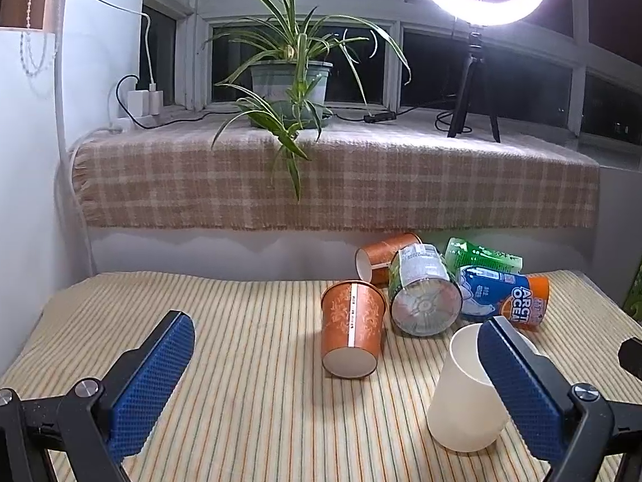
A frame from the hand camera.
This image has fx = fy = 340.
To put a marker next to the orange paper cup at (x=354, y=305) on the side farthest from the white cup at (x=466, y=412), should it go on the right or left of the orange paper cup at (x=354, y=305) in the photo? left
Which of the white cup at (x=466, y=412) or the orange paper cup at (x=354, y=305) would come nearer the other if slid leftward in the camera's view? the white cup
After exchanging the positions of the white cup at (x=466, y=412) and the orange paper cup at (x=354, y=305), would the camera see the orange paper cup at (x=354, y=305) as the nearer of the two? yes
Sorting items by how far they are from the camera, closest first, does the white cup at (x=466, y=412) come after the orange paper cup at (x=354, y=305)? no
